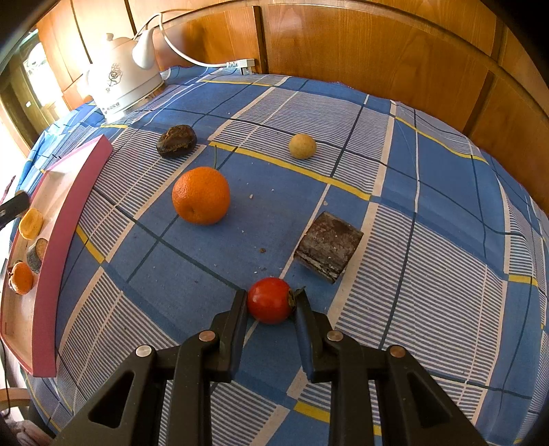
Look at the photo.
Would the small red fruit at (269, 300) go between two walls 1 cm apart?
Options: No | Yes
No
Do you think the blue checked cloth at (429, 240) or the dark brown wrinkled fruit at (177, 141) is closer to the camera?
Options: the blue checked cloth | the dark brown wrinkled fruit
the blue checked cloth
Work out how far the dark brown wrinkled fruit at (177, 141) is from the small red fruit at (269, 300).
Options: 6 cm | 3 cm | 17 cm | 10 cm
17 cm
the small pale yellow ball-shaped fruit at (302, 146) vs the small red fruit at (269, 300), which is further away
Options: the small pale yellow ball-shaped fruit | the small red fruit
the small pale yellow ball-shaped fruit
